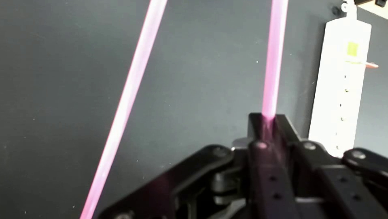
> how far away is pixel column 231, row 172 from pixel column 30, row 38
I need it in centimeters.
approximately 28.5 centimeters
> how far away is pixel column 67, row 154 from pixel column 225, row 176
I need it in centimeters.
approximately 26.4 centimeters
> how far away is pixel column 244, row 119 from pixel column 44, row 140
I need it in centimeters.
approximately 23.7 centimeters
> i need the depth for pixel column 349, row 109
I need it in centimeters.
approximately 42.0 centimeters
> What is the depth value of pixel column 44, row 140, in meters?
approximately 0.327 meters
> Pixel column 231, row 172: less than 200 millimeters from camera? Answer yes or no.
yes
